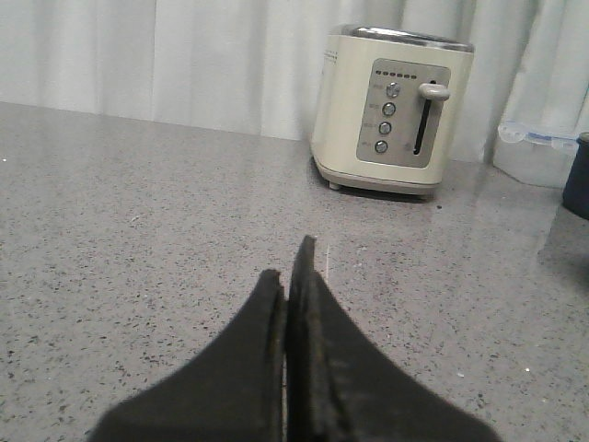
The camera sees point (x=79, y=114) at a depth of 74 cm.
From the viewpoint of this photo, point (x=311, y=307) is 10 cm away.
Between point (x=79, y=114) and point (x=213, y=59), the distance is 24 cm.
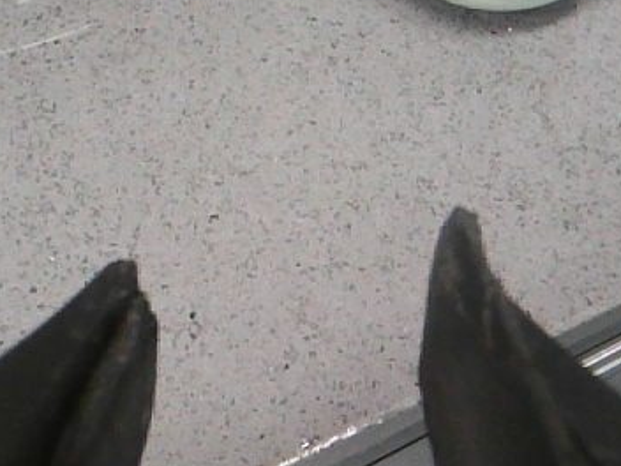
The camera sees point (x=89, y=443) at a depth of 9 cm.
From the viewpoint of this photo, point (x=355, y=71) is 38 cm away.
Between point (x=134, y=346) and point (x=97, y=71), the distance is 29 cm.
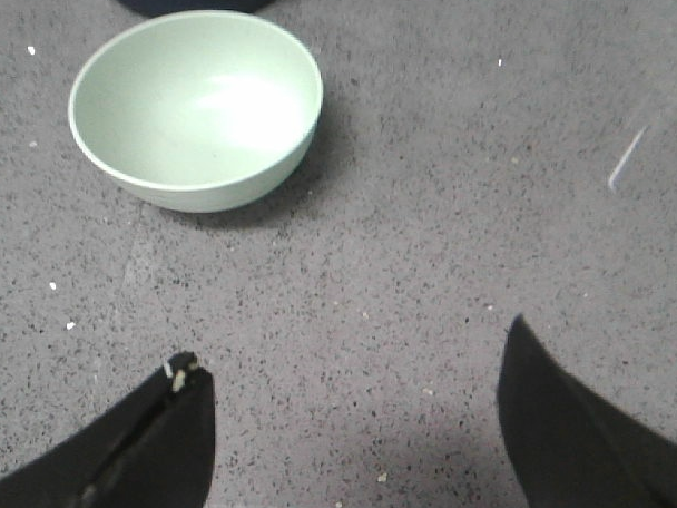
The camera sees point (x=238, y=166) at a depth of 34 cm.
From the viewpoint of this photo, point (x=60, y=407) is 27 cm away.
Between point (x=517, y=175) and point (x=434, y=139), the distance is 6 cm.
